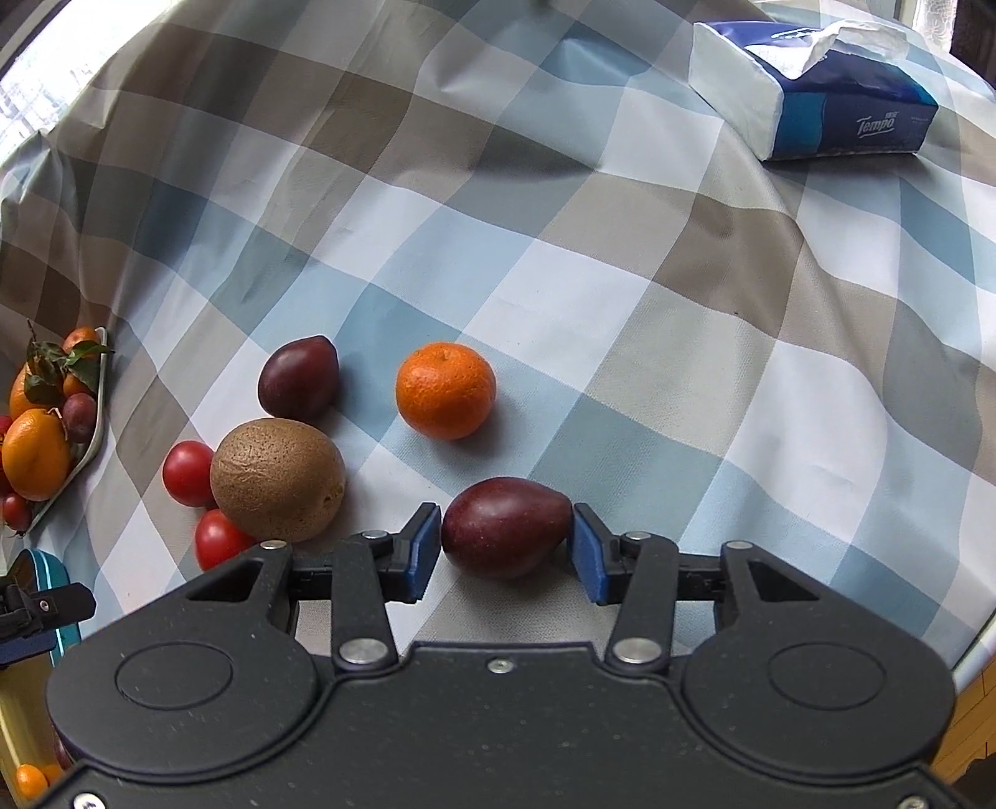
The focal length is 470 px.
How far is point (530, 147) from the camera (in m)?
0.224
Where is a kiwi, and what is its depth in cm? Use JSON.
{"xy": [279, 479], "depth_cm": 14.8}
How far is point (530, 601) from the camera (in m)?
0.146
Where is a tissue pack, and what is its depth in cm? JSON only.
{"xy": [808, 85], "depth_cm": 15.3}
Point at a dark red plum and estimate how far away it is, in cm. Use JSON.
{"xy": [505, 526], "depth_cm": 12.0}
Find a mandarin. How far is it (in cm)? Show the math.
Position in the image: (446, 391)
Endpoints: (396, 381), (495, 400)
Size in the image = sqrt((495 - 396)**2 + (400 - 381)**2) = 101 px
Actual size ~ 3.6 cm
Distance from the camera = focal length * actual size / size in the image = 470 * 3.6 / 101 = 16.8 cm
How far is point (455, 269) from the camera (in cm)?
21.4
